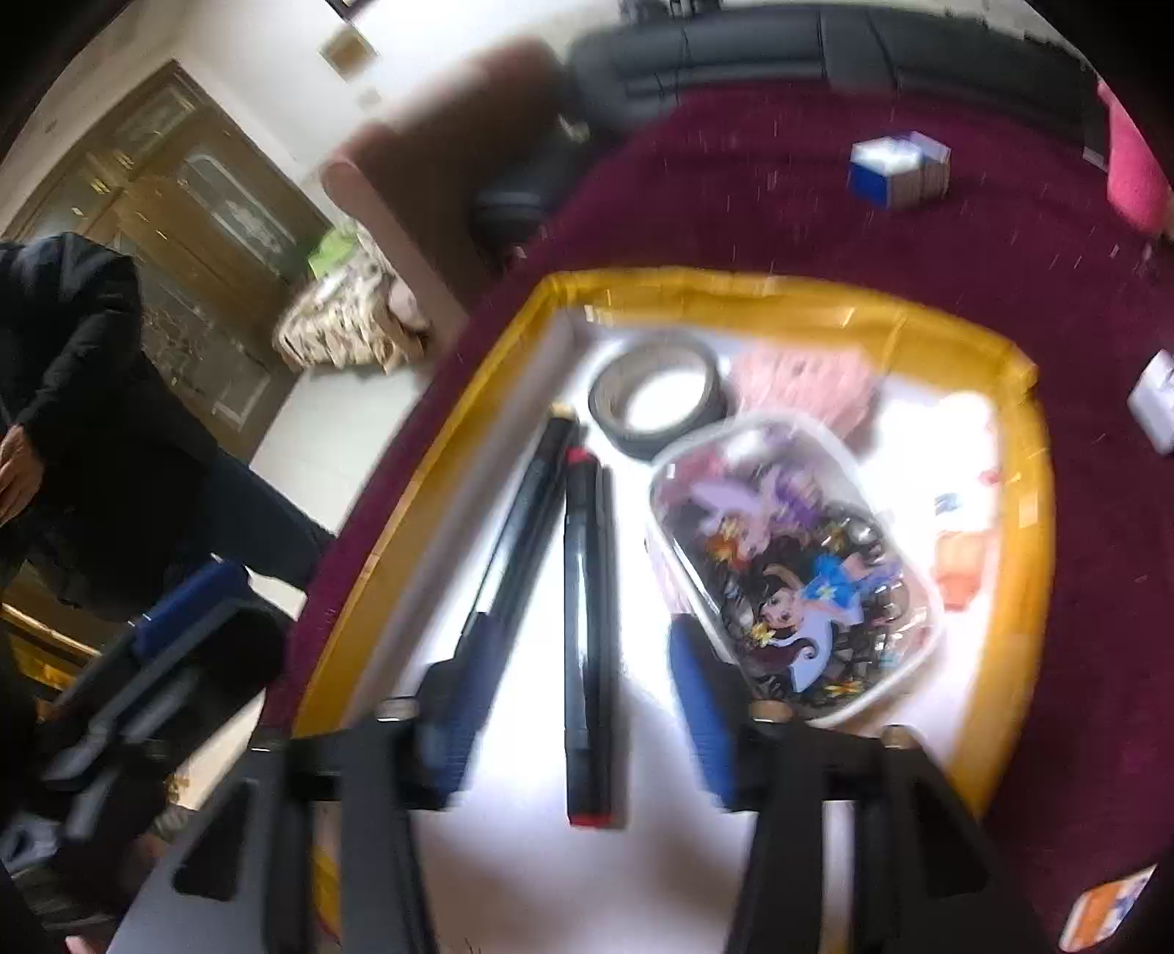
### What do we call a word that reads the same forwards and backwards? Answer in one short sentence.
A word that reads the same both ways is called a palindrome.

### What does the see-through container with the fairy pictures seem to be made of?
Clear plastic

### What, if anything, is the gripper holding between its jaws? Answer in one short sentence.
The gripper doesn't appear to be holding anything.

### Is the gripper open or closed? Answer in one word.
Open

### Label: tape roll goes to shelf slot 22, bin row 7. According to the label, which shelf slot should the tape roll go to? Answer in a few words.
Shelf slot 22

### From this vantage point, how far off is the item at (791, 573)? In centimeters, please.
Around 11.1 cm.

### How far away does the red-tipped marker at (587, 632) sit from the point where this was shot? In centimeters, please.
Close to 15.2 cm.

